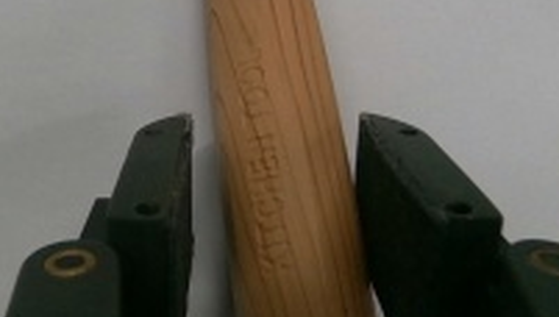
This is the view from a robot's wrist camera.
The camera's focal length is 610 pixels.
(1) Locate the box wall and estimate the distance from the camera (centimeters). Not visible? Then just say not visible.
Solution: not visible
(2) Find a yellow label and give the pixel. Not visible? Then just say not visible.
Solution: not visible
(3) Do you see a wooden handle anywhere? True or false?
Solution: True
